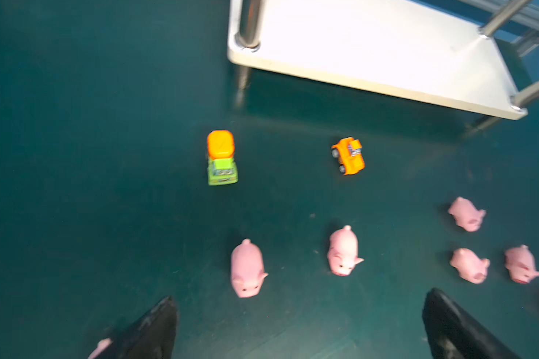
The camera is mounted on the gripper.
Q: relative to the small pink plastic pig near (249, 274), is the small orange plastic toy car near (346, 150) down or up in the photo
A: up
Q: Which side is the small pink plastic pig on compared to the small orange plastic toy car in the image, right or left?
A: left
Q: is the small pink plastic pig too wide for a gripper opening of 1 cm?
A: Yep.
